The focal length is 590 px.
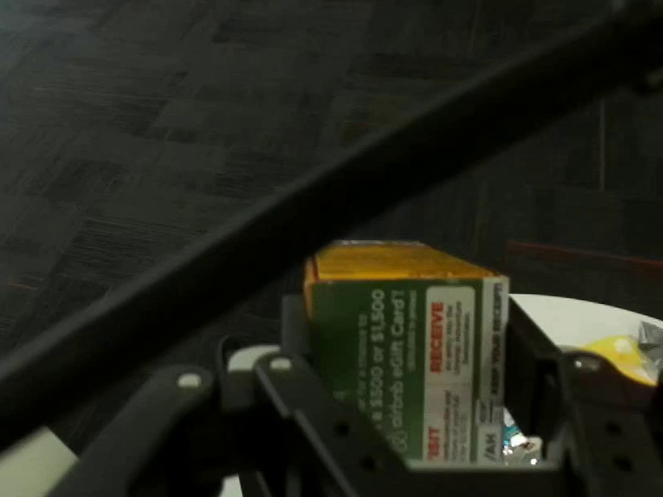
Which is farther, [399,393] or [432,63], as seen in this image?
[432,63]

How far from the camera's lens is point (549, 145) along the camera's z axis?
1897 mm

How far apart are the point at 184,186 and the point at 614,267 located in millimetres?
1240

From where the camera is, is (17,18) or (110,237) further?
(17,18)

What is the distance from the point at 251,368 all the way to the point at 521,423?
0.07 metres

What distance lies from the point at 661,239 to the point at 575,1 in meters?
1.22

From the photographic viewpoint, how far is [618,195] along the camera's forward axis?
5.747ft

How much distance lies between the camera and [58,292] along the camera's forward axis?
63.01 inches

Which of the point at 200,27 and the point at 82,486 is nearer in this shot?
the point at 82,486

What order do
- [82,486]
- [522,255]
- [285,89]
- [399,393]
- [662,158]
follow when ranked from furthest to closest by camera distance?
[285,89] > [662,158] > [522,255] > [399,393] > [82,486]

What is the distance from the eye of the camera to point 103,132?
2048mm

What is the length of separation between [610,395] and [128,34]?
2.75 m

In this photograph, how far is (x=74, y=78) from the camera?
7.577 feet

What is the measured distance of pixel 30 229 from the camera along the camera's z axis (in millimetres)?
1754

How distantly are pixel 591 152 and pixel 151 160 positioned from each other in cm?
138.4

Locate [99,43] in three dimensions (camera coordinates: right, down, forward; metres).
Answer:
(-0.993, -0.877, 2.488)

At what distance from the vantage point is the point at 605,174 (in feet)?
5.93

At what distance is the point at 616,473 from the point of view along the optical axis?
3.45 inches

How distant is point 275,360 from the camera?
0.408 ft

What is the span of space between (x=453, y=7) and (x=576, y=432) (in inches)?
102.58

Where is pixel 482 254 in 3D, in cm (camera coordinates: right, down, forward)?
(39.5, 1.6, 160.5)

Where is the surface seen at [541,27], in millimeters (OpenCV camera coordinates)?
(776, -822, 2307)

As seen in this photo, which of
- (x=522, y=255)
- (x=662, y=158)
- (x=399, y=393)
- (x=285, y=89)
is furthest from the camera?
(x=285, y=89)
